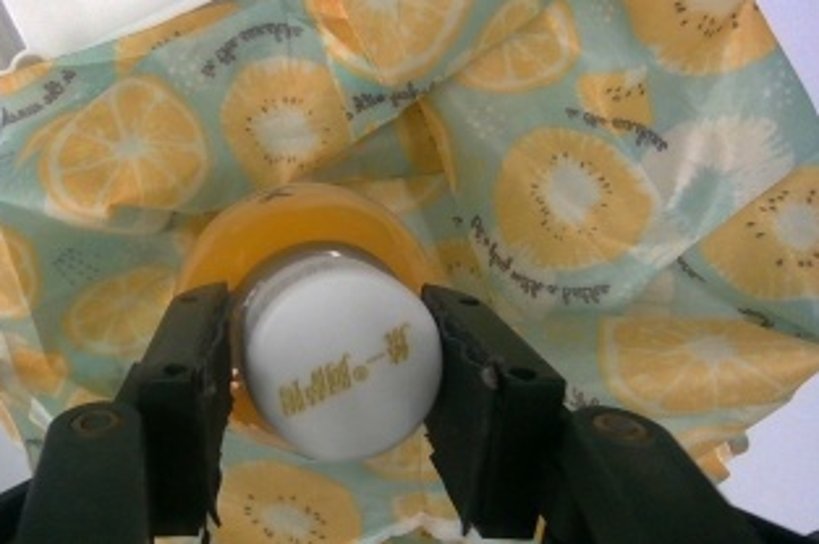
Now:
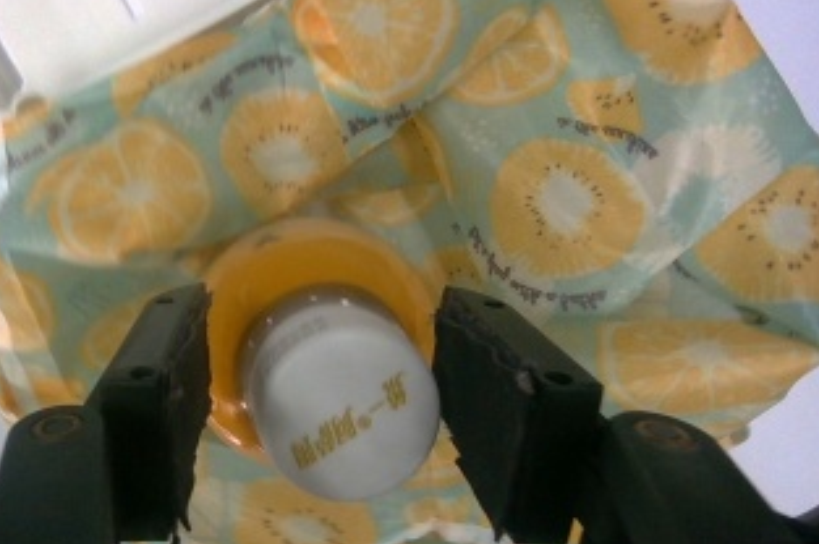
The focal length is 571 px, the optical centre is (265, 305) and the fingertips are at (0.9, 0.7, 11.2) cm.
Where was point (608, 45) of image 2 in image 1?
[620, 38]
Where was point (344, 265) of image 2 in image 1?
[345, 225]
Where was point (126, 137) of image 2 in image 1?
[125, 92]
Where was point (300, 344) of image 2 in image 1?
[293, 292]
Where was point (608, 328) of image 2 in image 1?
[610, 322]
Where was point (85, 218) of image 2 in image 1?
[75, 171]
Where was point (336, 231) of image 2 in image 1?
[336, 192]
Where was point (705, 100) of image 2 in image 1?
[718, 91]
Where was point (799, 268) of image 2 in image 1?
[809, 265]
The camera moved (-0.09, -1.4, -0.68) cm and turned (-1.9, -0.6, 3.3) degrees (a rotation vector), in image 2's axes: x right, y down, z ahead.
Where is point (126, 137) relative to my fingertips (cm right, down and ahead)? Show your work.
In image 1: (125, 92)
Lens distortion: small
Without the rotation = (125, 92) rotated by (1.9, 0.6, -3.3) degrees = (117, 79)
Parallax in y = 79 - 137 = -58 px
Pixels from centre = 79 - 305 = -226 px
Depth = (focal length * move down - pixels from centre * move ahead) / parallax = (571 * (-1.4) - (-226) * (-0.68)) / (-58) = (-799.4 - 153.68) / (-58) = -953.08 / (-58) = 16.4 cm
Right of the camera = (x - centre x) * depth / focal length = (126 - 265) * 16.4 / 571 = -4.0 cm
Down from the camera = (y - centre y) * depth / focal length = (137 - 305) * 16.4 / 571 = -4.8 cm
From the fingertips = (right, down, depth) - fingertips = (-4.0, -4.8, 16.4) - (0.9, 0.7, 11.2) = (-4.9, -5.5, 5.2) cm
Would the fingertips close on that exact spot? no
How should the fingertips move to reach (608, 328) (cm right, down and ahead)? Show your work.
In image 1: (610, 322)
Lens distortion: small
Without the rotation = (610, 322) rotated by (1.9, 0.6, -3.3) degrees = (618, 283)
Parallax in y = 283 - 328 = -45 px
Pixels from centre = 283 - 305 = -22 px
Depth = (focal length * move down - pixels from centre * move ahead) / parallax = (571 * (-1.4) - (-22) * (-0.68)) / (-45) = (-799.4 - 14.96) / (-45) = -814.36 / (-45) = 18.1 cm
Right of the camera = (x - centre x) * depth / focal length = (608 - 265) * 18.1 / 571 = 10.9 cm
Down from the camera = (y - centre y) * depth / focal length = (328 - 305) * 18.1 / 571 = 0.7 cm
From the fingertips = (right, down, depth) - fingertips = (10.9, 0.7, 18.1) - (0.9, 0.7, 11.2) = (10.0, 0.0, 6.9) cm
Would the fingertips close on that exact spot? no
